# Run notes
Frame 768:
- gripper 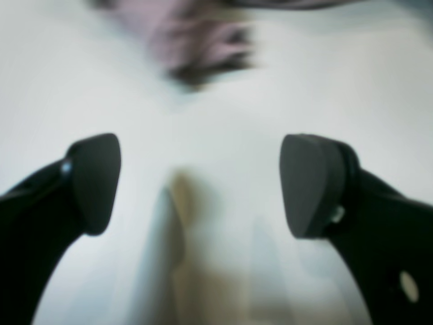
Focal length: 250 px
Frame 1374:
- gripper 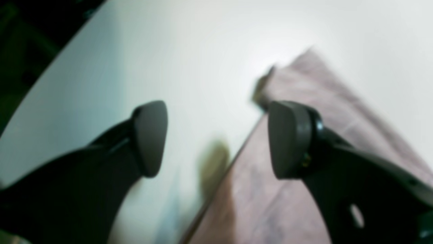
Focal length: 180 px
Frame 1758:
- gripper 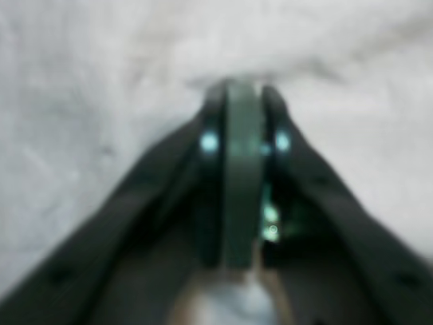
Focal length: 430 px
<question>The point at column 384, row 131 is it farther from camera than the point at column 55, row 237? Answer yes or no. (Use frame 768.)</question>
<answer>yes</answer>
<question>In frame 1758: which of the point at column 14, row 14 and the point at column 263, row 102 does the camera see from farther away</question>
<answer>That would be the point at column 14, row 14.</answer>
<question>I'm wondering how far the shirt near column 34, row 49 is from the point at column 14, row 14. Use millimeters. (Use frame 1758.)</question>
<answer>That's roughly 13 millimeters.</answer>
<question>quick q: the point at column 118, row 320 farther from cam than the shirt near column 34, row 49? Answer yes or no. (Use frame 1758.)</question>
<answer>no</answer>
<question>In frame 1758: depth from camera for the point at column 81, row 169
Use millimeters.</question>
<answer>131 millimeters, roughly.</answer>
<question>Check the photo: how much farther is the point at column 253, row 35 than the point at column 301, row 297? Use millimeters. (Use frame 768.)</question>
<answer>About 62 millimeters.</answer>
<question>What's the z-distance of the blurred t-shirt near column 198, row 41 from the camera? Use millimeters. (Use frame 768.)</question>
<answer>Roughly 175 millimeters.</answer>
